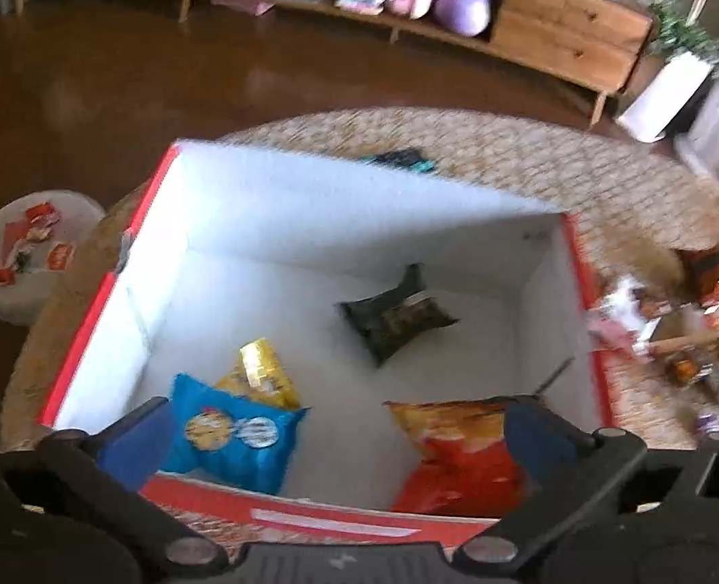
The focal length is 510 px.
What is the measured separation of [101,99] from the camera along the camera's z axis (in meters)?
1.323

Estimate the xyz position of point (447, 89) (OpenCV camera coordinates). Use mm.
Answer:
(296, -671, 1587)

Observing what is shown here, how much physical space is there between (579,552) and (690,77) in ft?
6.284

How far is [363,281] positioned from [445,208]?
0.092 m

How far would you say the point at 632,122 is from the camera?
1632mm

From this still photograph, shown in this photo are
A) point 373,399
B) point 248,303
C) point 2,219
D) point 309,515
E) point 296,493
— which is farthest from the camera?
point 2,219

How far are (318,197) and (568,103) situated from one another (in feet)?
5.532

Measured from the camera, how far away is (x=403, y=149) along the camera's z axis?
497mm

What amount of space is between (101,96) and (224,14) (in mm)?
668

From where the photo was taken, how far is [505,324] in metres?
0.395

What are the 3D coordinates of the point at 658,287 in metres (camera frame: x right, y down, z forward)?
(0.312, -0.003, 0.467)

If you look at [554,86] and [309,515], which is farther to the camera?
[554,86]

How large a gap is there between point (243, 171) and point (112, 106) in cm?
126.8

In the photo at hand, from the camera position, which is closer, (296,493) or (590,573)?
(590,573)

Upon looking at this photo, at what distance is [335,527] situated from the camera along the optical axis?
0.235 meters

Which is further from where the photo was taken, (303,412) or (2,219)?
(2,219)

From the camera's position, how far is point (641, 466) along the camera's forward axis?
0.086m

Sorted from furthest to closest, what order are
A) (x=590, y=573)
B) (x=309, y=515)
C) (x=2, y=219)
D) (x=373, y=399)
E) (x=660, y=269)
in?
(x=2, y=219) > (x=660, y=269) > (x=373, y=399) > (x=309, y=515) > (x=590, y=573)

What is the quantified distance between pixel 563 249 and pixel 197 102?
1.311 meters

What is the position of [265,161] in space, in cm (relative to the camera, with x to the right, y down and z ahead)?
(-6.2, -8.6, 32.6)

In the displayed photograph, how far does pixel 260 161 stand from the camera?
12.79 inches

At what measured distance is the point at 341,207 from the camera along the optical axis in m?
0.351

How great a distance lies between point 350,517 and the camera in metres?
0.205
